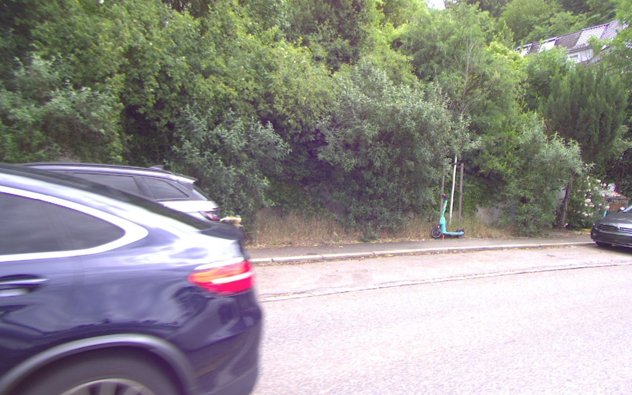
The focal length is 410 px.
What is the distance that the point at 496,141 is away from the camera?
533 inches

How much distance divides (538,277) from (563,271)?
912 millimetres

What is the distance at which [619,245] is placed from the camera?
11.3 metres

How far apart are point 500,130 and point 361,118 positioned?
6.29m

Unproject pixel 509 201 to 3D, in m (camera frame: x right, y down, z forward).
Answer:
(6.19, 0.13, 13.06)

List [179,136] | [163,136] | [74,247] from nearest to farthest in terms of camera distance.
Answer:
[74,247] < [179,136] < [163,136]

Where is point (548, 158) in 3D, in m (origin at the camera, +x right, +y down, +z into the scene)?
(6.78, -1.09, 11.95)

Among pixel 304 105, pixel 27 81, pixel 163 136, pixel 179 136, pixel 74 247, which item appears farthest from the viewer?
pixel 304 105

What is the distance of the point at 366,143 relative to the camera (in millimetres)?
9747

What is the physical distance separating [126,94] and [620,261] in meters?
10.9

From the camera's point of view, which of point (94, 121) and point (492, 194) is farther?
point (492, 194)

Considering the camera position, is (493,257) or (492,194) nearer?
(493,257)

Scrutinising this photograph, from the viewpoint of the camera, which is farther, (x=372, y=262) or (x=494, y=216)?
(x=494, y=216)

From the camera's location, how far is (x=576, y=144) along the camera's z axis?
11.7 meters

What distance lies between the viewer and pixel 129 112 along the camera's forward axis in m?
9.20

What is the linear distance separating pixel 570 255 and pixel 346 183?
5496mm

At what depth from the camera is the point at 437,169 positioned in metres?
12.9

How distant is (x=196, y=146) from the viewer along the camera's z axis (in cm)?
801

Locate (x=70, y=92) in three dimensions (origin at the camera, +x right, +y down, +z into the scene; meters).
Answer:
(-3.80, -1.56, 6.22)

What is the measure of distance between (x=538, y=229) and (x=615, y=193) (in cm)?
747

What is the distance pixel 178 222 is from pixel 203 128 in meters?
6.18

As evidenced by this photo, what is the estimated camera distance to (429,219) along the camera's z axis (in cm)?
1180

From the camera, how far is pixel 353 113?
9346 mm
